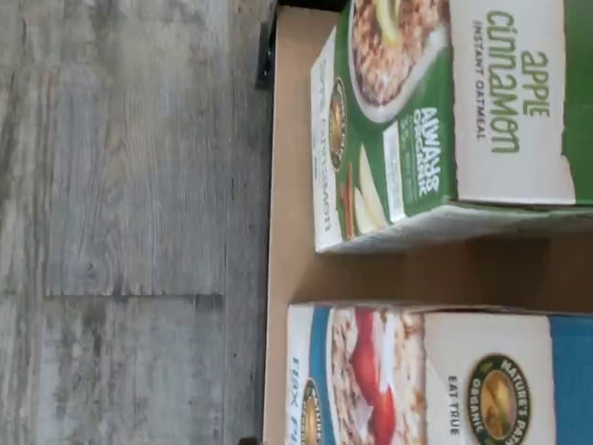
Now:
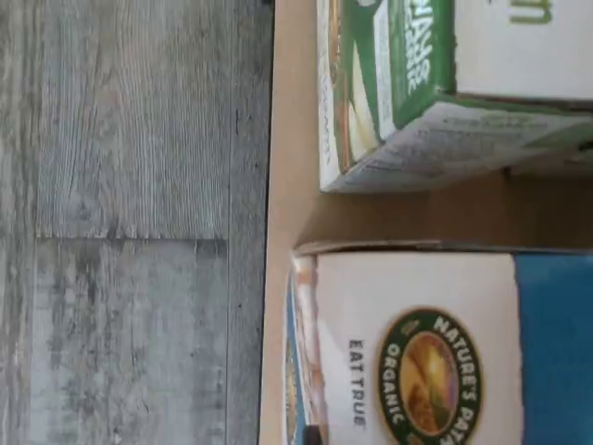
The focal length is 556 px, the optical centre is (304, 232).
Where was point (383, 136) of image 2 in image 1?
[392, 220]
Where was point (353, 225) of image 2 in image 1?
[343, 282]
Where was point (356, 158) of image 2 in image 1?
[362, 231]
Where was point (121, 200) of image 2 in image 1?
[126, 260]
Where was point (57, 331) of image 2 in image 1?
[63, 383]
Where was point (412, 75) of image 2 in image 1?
[423, 184]
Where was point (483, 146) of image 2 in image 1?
[467, 228]
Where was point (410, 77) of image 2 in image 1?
[422, 185]
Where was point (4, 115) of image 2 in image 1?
[17, 182]
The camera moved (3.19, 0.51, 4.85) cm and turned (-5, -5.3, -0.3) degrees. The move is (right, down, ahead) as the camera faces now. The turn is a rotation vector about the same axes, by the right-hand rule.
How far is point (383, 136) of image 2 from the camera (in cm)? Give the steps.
In image 1: (392, 220)
Lens distortion: small
With the camera's turn undone = (392, 220) rotated by (5, 5.3, 0.3) degrees = (447, 171)
Shift in x = 447 - 383 = 64 px
Pixels from centre = 447 - 304 = 143 px
Depth = (focal length * move right - pixels from centre * move ahead) / shift = (556 * 3.19 - 143 * 4.85) / 64 = (1773.64 - 693.55) / 64 = 1080.09 / 64 = 16.9 cm
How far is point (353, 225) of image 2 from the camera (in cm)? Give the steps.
In image 1: (343, 282)
Lens distortion: small
With the camera's turn undone = (343, 282) rotated by (5, 5.3, 0.3) degrees = (395, 234)
Shift in x = 395 - 353 = 42 px
Pixels from centre = 395 - 304 = 91 px
Depth = (focal length * move right - pixels from centre * move ahead) / shift = (556 * 3.19 - 91 * 4.85) / 42 = (1773.64 - 441.35) / 42 = 1332.29 / 42 = 31.7 cm
